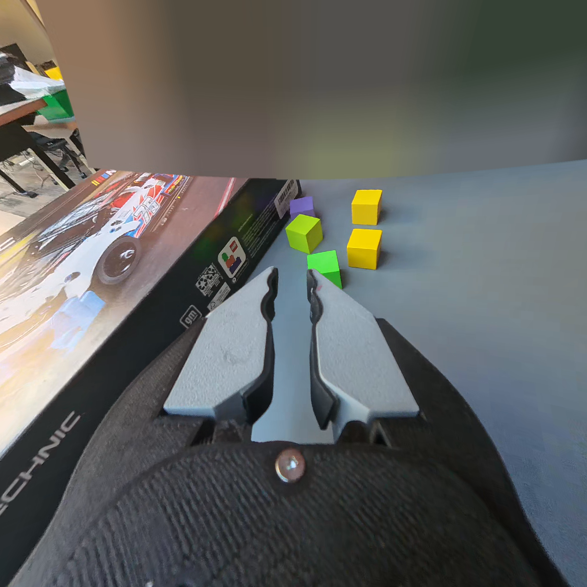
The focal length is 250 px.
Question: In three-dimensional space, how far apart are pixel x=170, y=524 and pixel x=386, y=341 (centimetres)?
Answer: I'd say 7.2 cm.

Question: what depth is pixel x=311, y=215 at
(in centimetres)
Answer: Around 26.4 cm.

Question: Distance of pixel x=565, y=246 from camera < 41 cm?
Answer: Yes.

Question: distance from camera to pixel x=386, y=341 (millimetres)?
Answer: Close to 85 mm.

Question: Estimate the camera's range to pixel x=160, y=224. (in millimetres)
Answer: Roughly 213 mm.

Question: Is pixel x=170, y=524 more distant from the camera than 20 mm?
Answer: Yes.

